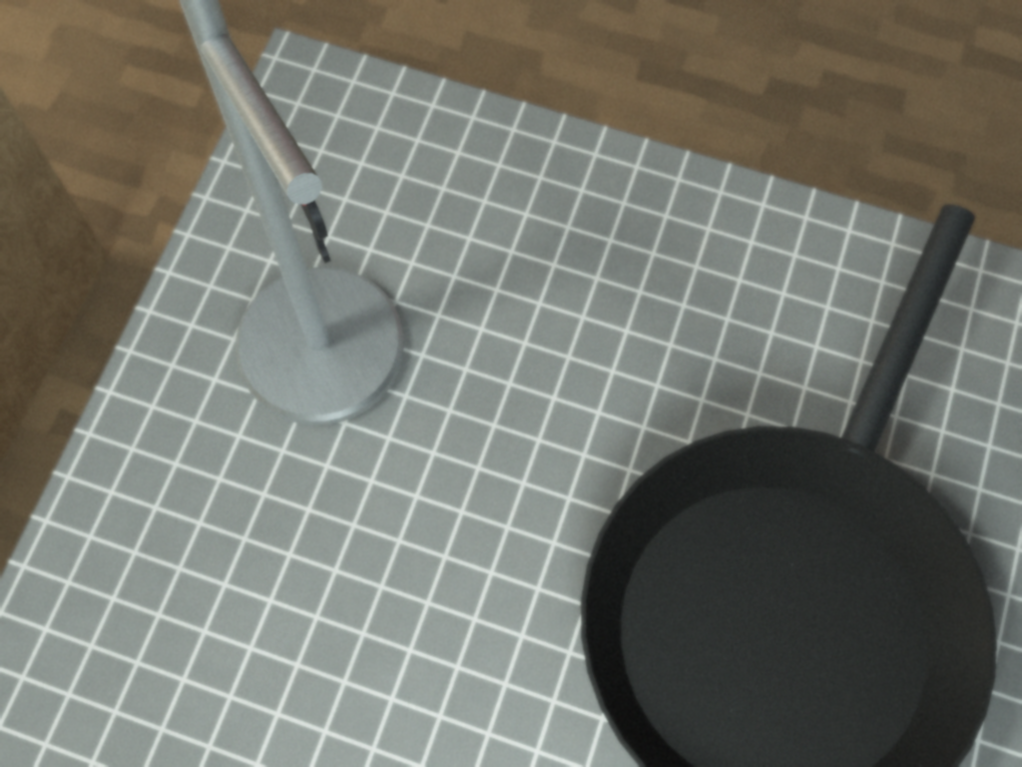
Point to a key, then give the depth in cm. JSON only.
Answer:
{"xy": [317, 228], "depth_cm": 48.4}

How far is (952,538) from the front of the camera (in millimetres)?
755

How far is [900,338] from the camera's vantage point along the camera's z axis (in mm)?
784

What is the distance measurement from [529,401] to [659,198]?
0.177 metres

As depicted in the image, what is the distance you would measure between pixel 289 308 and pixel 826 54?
1054mm

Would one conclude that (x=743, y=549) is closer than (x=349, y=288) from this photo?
Yes

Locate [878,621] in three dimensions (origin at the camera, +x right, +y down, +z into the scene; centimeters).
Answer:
(22.4, 14.5, 77.5)

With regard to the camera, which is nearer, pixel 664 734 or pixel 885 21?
pixel 664 734

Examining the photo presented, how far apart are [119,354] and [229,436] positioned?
0.097 metres

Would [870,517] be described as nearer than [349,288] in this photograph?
Yes

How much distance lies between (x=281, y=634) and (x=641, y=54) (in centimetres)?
109.4

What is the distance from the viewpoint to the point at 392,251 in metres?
0.869

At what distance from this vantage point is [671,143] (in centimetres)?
160.2

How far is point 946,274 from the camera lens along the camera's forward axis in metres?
0.792

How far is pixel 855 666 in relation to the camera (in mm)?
765

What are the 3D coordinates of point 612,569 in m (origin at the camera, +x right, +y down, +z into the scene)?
(0.061, 0.112, 0.765)

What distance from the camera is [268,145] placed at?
1.536 ft

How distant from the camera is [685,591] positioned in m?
0.781
